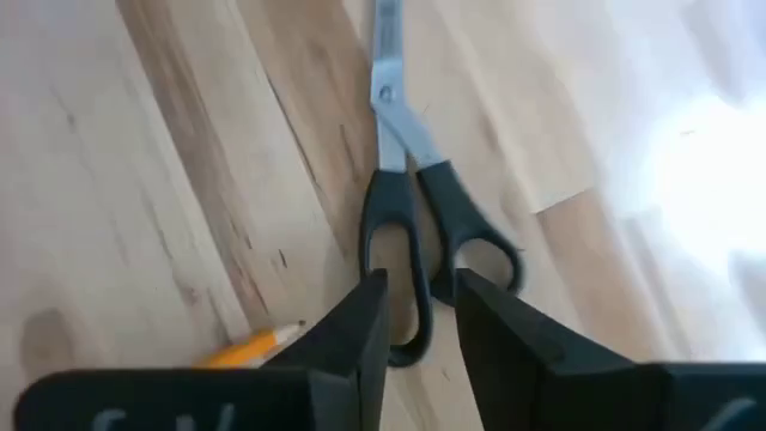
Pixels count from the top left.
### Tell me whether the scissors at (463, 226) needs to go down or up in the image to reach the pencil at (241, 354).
down

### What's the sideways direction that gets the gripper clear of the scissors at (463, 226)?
left

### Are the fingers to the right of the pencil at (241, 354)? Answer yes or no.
yes

